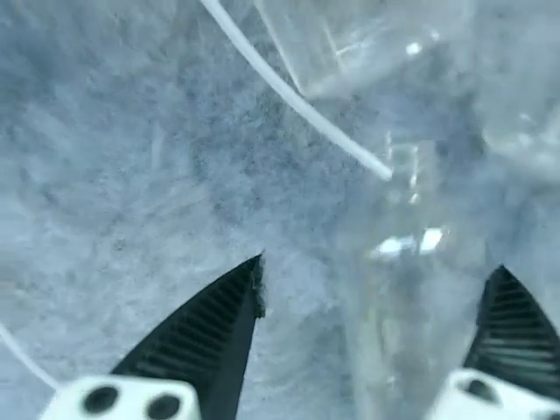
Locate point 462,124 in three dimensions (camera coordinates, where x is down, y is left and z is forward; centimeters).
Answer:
(-2.5, -5.4, 11.7)

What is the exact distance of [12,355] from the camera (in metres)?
0.18

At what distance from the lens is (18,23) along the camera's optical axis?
11.2 centimetres

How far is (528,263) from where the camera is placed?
13.8 cm

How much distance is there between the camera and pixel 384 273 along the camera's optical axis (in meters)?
0.14

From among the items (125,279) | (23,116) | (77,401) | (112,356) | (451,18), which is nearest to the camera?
(77,401)

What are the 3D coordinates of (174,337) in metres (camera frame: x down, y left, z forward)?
(0.031, 0.026, 0.096)

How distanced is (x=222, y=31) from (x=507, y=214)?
10.5 cm

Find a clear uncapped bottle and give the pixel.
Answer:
(402, 254)

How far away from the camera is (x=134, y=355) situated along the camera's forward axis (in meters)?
0.09

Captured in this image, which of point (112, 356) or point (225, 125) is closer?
point (225, 125)

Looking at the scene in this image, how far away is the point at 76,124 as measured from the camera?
4.95 inches

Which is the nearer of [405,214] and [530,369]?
[530,369]

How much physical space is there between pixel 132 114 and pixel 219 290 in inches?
2.38

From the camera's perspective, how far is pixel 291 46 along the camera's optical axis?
0.11 m

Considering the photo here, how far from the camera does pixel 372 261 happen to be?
0.14 metres

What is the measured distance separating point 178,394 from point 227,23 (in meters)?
0.09

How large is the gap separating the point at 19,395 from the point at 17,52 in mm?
169
